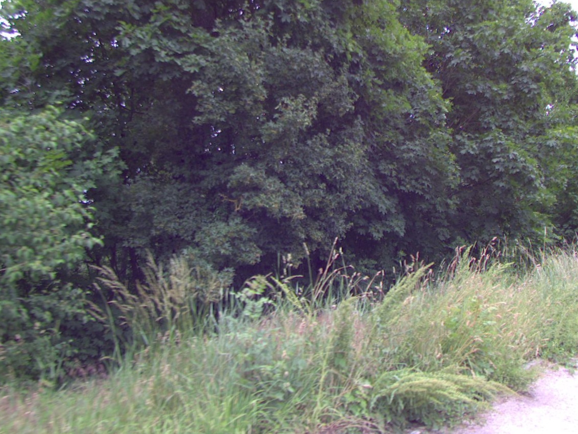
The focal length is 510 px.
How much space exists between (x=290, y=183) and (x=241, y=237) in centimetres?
99

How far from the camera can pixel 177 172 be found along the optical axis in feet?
27.3

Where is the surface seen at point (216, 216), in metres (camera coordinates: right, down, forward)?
(-1.15, 0.00, 8.03)

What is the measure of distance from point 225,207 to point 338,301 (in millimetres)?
3977

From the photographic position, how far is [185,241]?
26.0 ft

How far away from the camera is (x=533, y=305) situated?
6.18 meters

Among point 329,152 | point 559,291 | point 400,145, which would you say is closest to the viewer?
point 559,291

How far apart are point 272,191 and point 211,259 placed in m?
1.34

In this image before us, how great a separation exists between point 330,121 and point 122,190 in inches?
129

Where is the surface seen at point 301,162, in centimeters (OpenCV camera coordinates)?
(17, -73, 717)

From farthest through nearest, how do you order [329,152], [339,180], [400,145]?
[400,145]
[339,180]
[329,152]

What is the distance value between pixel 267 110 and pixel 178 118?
132 cm

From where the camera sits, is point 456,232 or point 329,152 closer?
point 329,152

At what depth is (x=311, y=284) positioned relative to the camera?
11330 mm

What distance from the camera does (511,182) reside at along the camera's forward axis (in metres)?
10.9

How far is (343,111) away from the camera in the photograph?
7.41 meters

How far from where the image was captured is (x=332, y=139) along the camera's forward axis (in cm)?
832

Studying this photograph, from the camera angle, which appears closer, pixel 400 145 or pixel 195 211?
pixel 195 211

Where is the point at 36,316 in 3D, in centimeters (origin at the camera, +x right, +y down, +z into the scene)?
(-380, 144, 758)

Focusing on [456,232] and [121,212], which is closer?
[121,212]

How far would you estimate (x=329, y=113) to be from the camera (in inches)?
299

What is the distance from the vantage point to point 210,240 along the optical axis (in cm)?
674

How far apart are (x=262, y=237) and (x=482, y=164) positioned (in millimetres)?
6727
